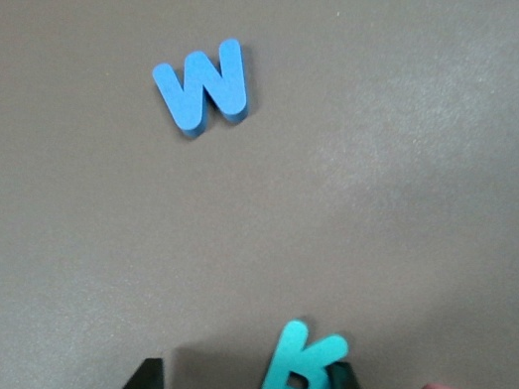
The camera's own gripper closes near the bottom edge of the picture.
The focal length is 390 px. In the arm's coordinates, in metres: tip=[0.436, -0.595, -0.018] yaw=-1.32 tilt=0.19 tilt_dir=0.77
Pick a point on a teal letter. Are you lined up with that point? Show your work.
Teal letter: pixel (300, 369)
Going straight down, the gripper lands at: (246, 387)
Gap right in the picture ~ 0.024 m
Gap up in the picture ~ 0.012 m
Picture right, in the arm's axes = (cos(yaw), sin(yaw)) = (cos(-1.32), sin(-1.32)) = (0.248, -0.969)
Picture up, in the arm's axes = (-sin(yaw), cos(yaw)) = (0.969, 0.248)
Move = gap right * picture right + gap up * picture up = 0.024 * (0.248, -0.969) + 0.012 * (0.969, 0.248) = (0.018, -0.020) m
Target = tip + move = (0.436, -0.595) + (0.018, -0.020) = (0.454, -0.615) m
Distance to move = sqrt(0.018**2 + (-0.020)**2) = 0.027 m
Lined up (within 0.02 m)? 0.027 >= 0.02, so no
